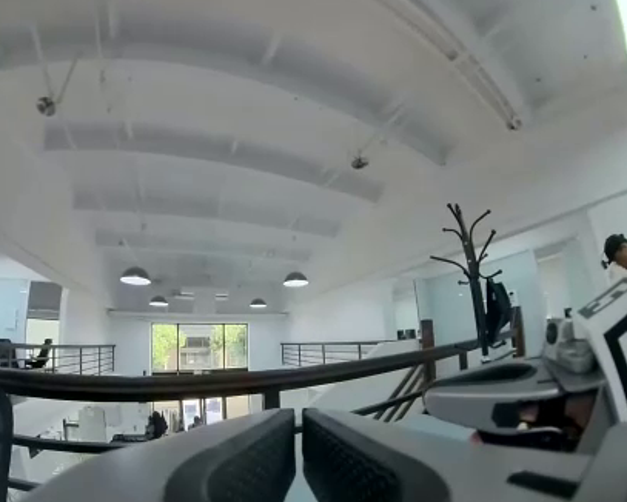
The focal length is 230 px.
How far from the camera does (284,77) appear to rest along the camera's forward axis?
7.302 ft

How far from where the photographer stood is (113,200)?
342.5 centimetres

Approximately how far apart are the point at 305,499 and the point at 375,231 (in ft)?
14.988

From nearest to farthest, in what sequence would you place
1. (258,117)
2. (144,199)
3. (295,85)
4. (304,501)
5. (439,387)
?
1. (439,387)
2. (304,501)
3. (295,85)
4. (258,117)
5. (144,199)

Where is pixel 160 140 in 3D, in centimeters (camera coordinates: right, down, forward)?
(-209.6, -164.0, 281.4)

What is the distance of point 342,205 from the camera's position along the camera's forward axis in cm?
469.2

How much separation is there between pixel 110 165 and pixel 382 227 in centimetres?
483.0

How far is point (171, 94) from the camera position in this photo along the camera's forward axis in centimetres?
222.5

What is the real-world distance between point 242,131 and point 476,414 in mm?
3523

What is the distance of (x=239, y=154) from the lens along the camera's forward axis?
3347 mm

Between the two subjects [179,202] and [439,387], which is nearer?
[439,387]

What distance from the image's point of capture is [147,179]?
3.305 meters

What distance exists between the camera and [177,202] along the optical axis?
13.169 ft

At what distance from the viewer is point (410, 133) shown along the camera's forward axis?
9.962ft

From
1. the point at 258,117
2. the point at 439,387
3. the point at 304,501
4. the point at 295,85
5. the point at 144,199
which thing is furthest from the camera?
the point at 144,199

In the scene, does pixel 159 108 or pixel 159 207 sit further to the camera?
pixel 159 207

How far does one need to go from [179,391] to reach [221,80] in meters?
2.920

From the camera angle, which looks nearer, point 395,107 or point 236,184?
point 395,107

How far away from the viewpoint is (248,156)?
341.3 cm

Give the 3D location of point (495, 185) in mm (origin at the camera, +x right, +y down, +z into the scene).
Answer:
(2473, -972, 2779)

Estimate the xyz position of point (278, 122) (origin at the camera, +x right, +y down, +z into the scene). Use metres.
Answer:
(-0.435, -1.695, 2.891)

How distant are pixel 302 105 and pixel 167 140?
1.925 meters

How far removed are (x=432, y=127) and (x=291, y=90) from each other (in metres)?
1.929
